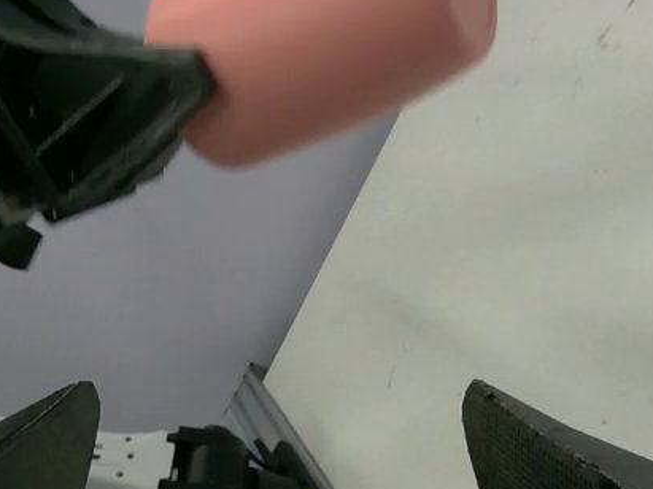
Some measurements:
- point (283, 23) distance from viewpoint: 0.193 metres
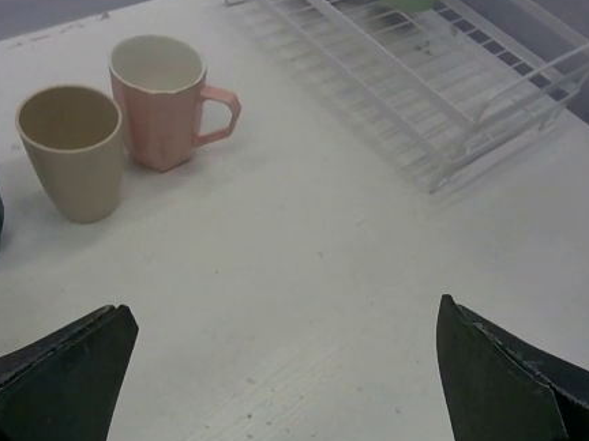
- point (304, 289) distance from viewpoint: 0.487 metres
